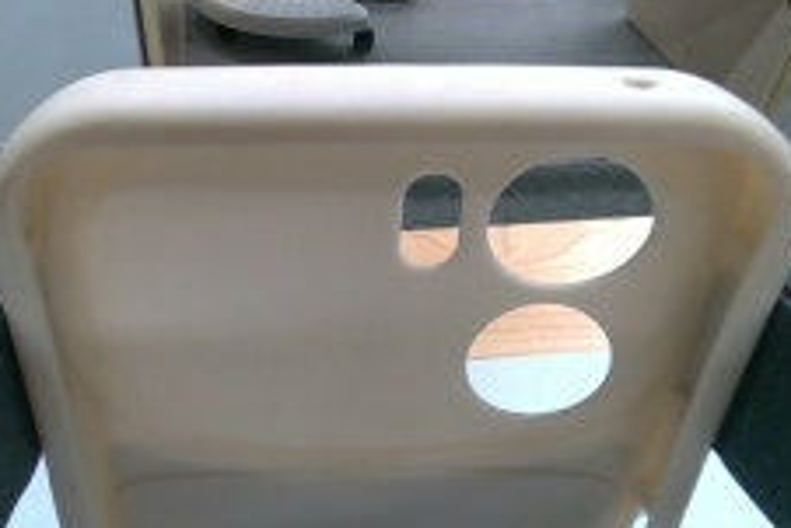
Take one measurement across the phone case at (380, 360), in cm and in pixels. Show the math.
Actual size ≈ 7.8 cm
Edge pixels: (22, 360), (747, 360)
Apparent size = 747 - 22 = 725 px
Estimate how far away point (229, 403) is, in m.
0.09
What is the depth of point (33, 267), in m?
0.07
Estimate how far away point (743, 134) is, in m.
0.07
